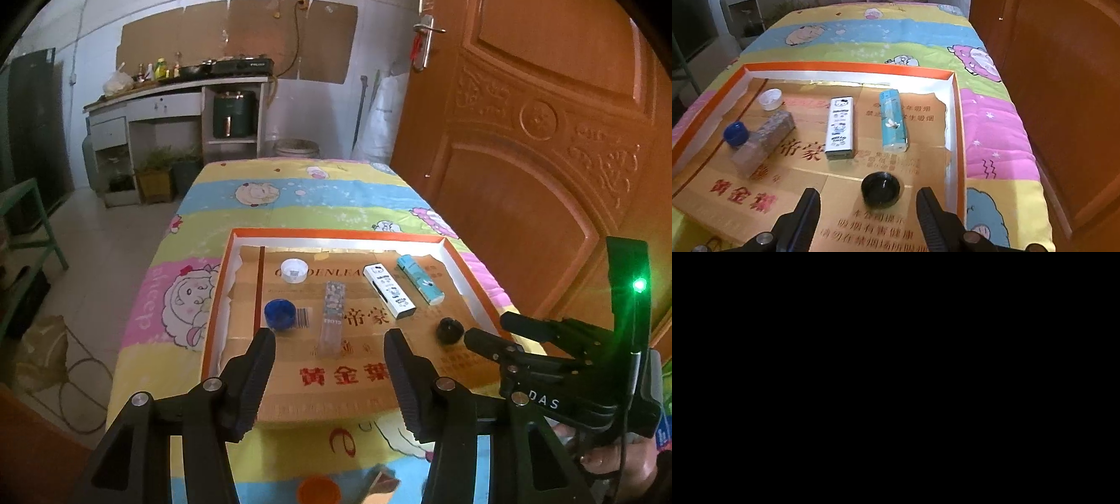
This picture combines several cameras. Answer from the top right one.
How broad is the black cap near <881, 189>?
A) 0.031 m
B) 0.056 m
A)
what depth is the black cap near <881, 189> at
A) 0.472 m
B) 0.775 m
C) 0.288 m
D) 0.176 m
D)
